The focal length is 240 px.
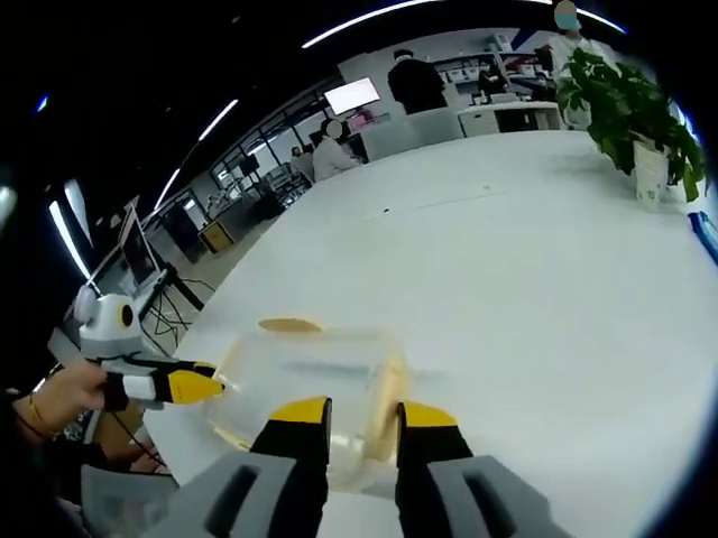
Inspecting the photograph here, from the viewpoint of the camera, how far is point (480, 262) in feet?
0.826

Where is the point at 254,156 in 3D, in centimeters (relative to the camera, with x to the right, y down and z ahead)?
(-209.6, -252.9, 378.4)

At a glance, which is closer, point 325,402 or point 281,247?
point 325,402

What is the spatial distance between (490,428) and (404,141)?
1042 millimetres

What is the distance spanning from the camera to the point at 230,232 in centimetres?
392.5

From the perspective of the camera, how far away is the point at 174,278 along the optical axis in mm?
647

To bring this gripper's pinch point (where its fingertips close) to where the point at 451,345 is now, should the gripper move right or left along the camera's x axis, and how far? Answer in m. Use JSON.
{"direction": "right", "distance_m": 0.071}

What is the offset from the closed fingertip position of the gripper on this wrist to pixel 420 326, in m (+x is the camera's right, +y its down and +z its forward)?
(0.048, -0.013, 0.103)

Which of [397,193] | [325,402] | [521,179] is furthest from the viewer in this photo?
[397,193]

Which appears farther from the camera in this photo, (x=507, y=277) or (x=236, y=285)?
(x=236, y=285)

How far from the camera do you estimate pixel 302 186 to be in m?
4.249

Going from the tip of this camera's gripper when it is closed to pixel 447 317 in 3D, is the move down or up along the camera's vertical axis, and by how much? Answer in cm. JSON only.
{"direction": "up", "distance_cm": 2.3}

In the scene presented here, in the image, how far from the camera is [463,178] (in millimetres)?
428

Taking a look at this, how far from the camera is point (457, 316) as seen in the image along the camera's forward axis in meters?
0.218

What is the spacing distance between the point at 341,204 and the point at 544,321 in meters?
0.559

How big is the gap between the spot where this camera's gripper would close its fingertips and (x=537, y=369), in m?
0.132

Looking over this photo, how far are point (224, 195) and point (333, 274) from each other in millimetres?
5225

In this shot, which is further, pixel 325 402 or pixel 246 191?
pixel 246 191

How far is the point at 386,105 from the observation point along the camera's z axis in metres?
3.315

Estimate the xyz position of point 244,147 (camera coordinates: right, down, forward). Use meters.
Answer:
(-2.760, -3.255, 4.372)

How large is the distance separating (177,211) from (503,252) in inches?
248.49

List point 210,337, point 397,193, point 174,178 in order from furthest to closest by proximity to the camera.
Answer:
point 174,178 → point 397,193 → point 210,337

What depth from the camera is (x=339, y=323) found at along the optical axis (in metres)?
0.284

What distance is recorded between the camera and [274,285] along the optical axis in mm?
435

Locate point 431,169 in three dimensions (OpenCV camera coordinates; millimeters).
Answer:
(183, -301, 543)

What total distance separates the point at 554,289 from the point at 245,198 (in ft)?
16.892

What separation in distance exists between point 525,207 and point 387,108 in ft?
14.185
